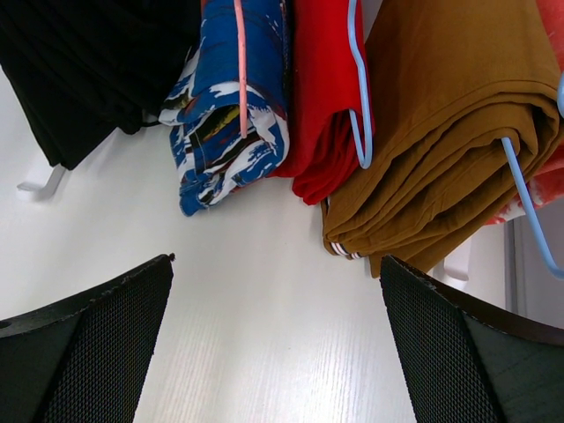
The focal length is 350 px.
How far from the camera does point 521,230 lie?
0.444 meters

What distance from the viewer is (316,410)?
370 mm

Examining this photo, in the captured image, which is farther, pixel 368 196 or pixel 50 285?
pixel 50 285

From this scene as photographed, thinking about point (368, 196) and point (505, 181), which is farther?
point (368, 196)

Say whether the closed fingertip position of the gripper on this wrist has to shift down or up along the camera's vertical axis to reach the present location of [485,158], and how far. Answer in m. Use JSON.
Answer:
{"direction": "up", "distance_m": 0.053}

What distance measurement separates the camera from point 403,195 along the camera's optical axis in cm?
25.7

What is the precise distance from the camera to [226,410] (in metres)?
0.367

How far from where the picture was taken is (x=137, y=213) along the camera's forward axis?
1.429 feet

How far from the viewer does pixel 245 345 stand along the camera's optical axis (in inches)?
15.33

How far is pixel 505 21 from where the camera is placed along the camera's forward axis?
0.197 m

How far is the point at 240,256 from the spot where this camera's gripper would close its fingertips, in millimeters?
279

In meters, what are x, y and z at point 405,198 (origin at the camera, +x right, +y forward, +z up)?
(0.095, 0.266, 0.012)

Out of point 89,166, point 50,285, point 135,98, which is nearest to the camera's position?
point 135,98

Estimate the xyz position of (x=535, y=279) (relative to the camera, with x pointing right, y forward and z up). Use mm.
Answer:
(313, 422, -81)

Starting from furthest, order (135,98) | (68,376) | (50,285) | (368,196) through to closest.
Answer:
(50,285), (135,98), (368,196), (68,376)

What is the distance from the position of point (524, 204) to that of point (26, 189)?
1.617 feet

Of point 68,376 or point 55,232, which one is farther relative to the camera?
point 55,232

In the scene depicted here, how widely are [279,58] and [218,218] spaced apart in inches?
9.20

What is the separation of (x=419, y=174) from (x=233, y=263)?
0.834 ft

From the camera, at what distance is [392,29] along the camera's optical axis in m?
0.312

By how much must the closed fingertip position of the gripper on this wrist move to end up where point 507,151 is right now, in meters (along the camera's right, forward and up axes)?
(0.117, 0.022, 0.052)

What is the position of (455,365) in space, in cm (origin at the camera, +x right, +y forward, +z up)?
(4.4, 8.8, -3.9)

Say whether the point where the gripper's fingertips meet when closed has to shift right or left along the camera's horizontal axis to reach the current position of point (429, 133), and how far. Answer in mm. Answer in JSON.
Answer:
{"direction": "right", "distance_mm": 95}

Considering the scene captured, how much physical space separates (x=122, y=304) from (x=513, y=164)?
17.9cm

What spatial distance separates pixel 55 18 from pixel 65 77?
0.056 meters

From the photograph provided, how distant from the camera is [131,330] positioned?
4.34 inches

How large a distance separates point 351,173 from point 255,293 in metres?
0.182
